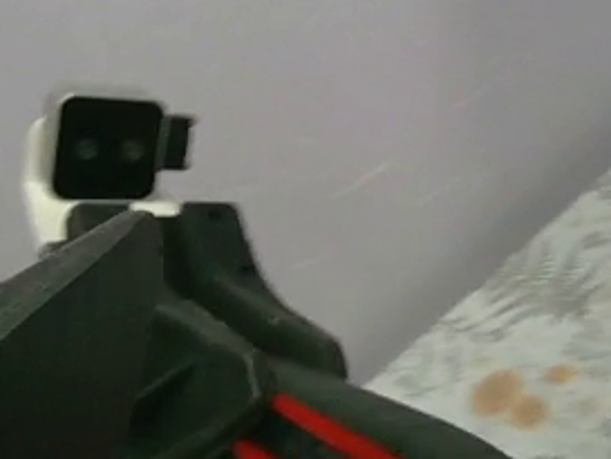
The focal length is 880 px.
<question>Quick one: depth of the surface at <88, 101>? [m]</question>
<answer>Roughly 0.335 meters.</answer>
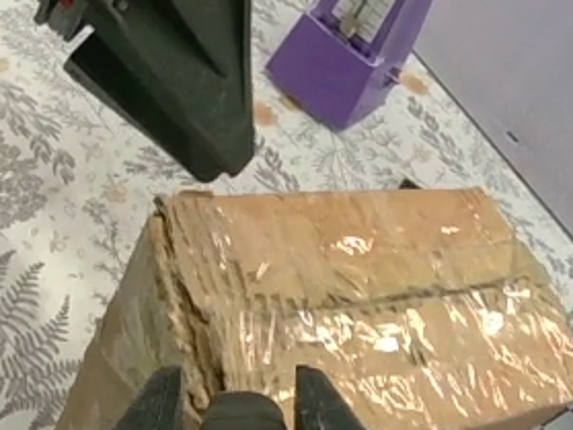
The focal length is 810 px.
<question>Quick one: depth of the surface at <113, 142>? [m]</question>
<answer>Roughly 0.611 meters.</answer>
